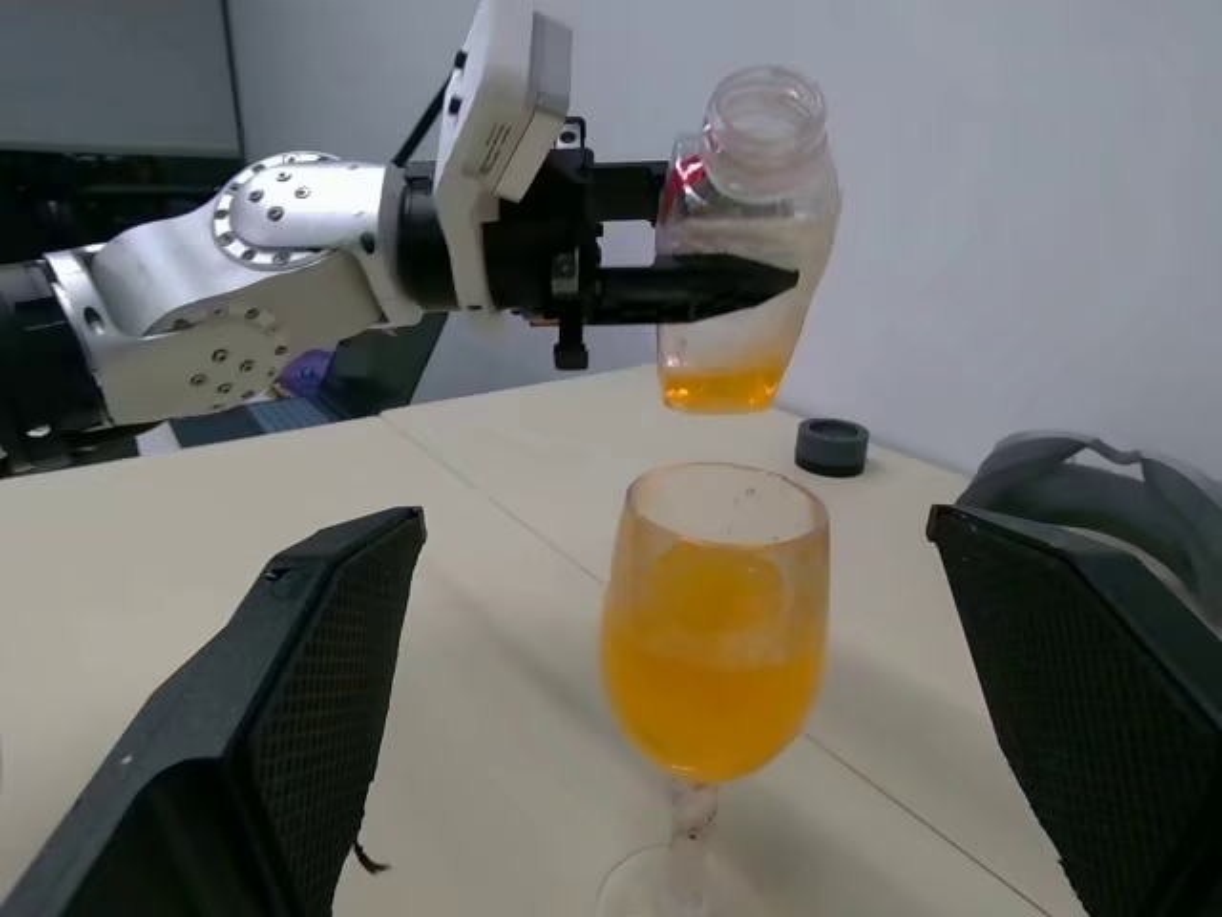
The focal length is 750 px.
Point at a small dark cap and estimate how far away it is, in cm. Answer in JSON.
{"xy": [833, 444], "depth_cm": 66.8}
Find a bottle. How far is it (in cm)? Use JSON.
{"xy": [749, 241], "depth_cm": 25.3}
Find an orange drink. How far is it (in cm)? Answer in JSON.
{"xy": [715, 671], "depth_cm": 21.6}
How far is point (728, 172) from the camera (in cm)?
24.1
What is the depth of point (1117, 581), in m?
0.071
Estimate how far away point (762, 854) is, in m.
0.320
